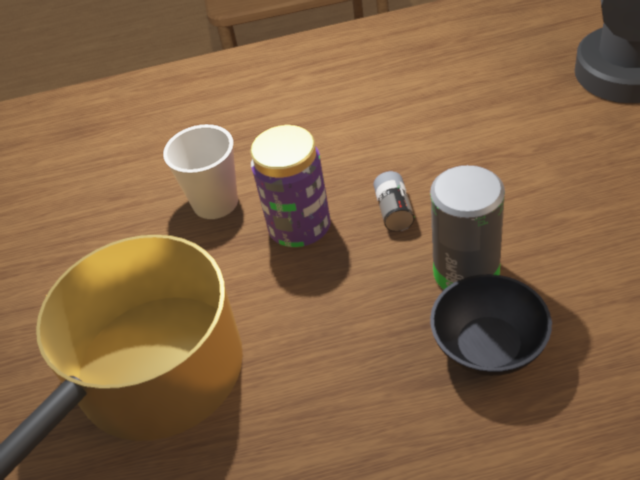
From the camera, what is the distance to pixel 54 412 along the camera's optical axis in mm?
635

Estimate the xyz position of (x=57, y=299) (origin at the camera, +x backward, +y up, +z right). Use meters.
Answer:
(-0.735, -0.055, -0.245)

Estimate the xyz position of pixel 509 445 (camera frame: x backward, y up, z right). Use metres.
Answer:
(-0.669, -0.174, 0.161)

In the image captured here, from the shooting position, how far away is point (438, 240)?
736 millimetres

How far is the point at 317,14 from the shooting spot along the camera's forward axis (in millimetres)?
2604

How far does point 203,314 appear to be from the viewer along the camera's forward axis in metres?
0.802

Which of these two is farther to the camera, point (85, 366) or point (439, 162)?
point (439, 162)

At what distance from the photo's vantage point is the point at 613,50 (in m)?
0.925

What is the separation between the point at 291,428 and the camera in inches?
27.80

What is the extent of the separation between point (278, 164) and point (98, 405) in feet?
0.911

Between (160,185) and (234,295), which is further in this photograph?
(160,185)

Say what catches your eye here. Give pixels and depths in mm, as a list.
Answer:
- bowl (491, 324): 749 mm
- jar (290, 185): 778 mm

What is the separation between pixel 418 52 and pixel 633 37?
0.285 metres

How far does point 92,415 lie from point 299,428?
186mm

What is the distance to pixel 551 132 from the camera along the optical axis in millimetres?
923

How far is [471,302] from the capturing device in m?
0.756

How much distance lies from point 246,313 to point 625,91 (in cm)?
51.4

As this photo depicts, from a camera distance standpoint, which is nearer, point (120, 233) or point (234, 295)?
point (234, 295)
